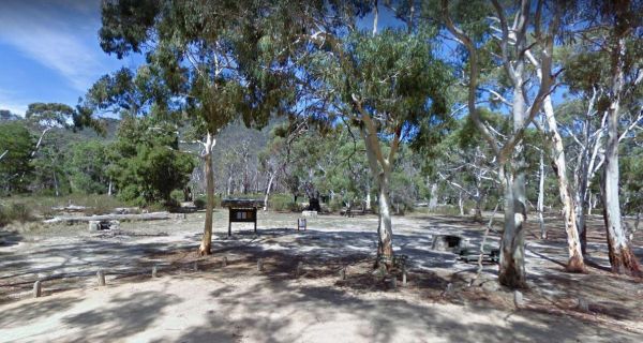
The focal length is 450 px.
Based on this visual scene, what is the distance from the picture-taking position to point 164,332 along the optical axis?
19.8 feet

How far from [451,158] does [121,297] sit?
92.9ft

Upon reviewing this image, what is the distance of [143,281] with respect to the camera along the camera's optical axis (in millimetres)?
9414

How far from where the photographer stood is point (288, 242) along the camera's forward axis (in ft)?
55.5

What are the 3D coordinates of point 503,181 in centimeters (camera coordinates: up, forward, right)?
(-22, 994, 401)

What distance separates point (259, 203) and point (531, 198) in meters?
31.6

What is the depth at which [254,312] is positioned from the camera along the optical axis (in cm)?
706

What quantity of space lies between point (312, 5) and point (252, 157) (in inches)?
2647

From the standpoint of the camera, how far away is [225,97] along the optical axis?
10039mm

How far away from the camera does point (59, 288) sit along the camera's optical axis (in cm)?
887

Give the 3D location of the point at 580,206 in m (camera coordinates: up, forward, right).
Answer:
(-1.14, 14.76, 8.49)

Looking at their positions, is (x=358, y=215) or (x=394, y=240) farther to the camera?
(x=358, y=215)

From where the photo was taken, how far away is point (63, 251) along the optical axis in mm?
14055

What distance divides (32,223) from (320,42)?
61.8 ft

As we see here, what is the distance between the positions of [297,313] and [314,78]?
538 cm

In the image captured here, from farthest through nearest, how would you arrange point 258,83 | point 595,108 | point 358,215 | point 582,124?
1. point 358,215
2. point 582,124
3. point 595,108
4. point 258,83

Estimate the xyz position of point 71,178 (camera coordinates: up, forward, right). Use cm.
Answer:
(-86, 5525, -3074)

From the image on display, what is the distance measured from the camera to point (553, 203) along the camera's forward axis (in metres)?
54.1

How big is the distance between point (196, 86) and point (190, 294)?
17.0 ft

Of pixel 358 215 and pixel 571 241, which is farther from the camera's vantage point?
pixel 358 215

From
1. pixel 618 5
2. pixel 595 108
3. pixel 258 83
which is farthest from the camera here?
pixel 595 108

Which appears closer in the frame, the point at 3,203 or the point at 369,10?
the point at 369,10

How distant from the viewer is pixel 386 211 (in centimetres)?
1102
